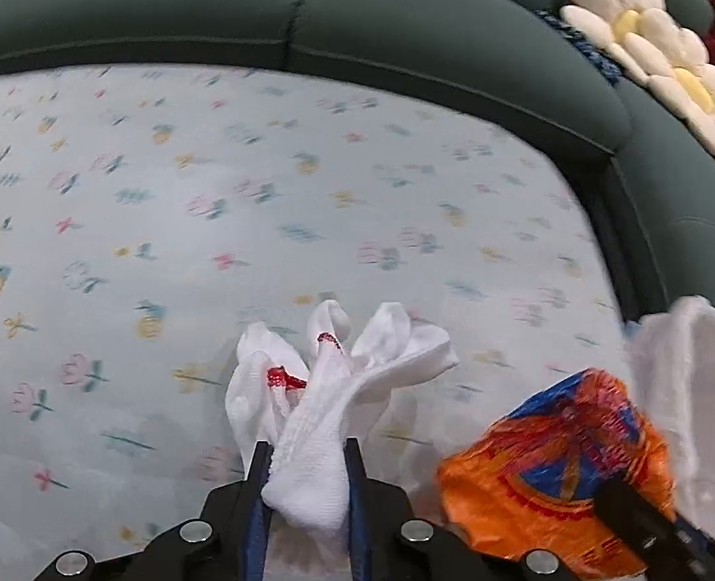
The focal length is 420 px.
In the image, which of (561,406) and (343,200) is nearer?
(561,406)

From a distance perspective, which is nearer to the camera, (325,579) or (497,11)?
(325,579)

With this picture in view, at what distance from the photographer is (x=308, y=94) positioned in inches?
11.50

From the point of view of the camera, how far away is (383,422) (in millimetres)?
182

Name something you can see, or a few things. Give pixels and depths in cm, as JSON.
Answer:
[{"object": "counter", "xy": [47, 284], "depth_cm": 16.7}]

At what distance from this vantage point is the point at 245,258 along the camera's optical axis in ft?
0.673

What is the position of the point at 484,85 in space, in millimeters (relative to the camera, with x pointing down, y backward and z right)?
(-364, -646, 229)

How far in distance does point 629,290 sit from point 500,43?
51.6cm

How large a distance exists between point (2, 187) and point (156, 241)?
0.416 ft

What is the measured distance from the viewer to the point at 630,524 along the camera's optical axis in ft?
0.359

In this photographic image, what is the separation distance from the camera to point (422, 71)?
0.626 m

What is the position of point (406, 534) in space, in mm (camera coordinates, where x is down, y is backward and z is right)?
(49, -74, 11)

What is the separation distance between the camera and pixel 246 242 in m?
0.210

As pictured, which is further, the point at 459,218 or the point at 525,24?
the point at 525,24

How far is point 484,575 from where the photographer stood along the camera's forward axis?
0.215 ft

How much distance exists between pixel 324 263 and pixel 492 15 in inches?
31.07

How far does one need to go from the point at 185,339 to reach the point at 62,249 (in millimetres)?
91

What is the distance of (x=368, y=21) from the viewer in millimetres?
574
